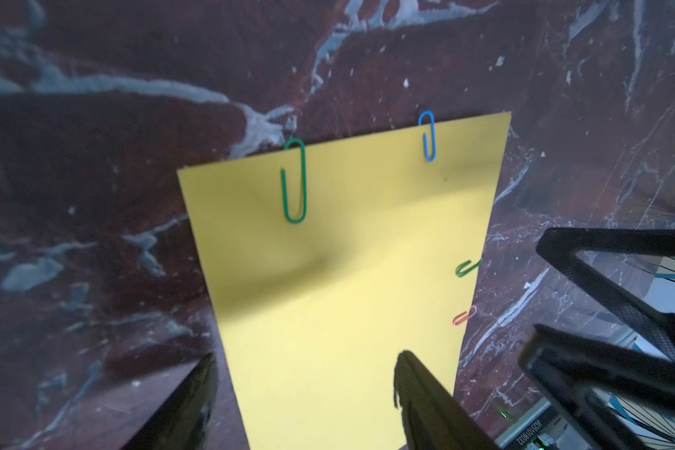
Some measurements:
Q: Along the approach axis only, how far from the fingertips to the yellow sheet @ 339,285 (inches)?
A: 1.2 in
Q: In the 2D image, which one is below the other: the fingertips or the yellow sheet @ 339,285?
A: the fingertips
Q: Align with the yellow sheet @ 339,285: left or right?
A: right
